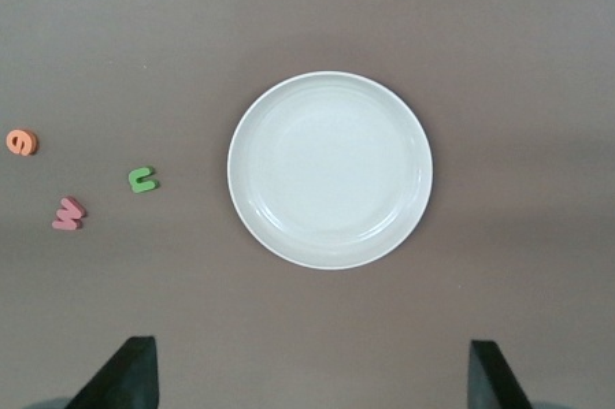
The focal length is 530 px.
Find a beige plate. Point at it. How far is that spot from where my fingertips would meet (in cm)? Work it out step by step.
Where the fingertips would meet: at (317, 352), depth ≈ 16.4 cm
Beige plate: at (329, 170), depth ≈ 53.1 cm
Ahead = object depth - fingertip depth = 53.1 - 16.4 = 36.7 cm
Right of the fingertips ≈ -1.2 cm
Down from the fingertips ≈ -4.9 cm
Total distance = sqrt(ahead^2 + right^2 + down^2) = sqrt(36.7^2 + (-1.2)^2 + (-4.9)^2) = 37.0 cm
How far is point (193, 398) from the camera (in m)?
0.598
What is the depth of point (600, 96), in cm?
51.6
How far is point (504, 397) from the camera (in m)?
0.117
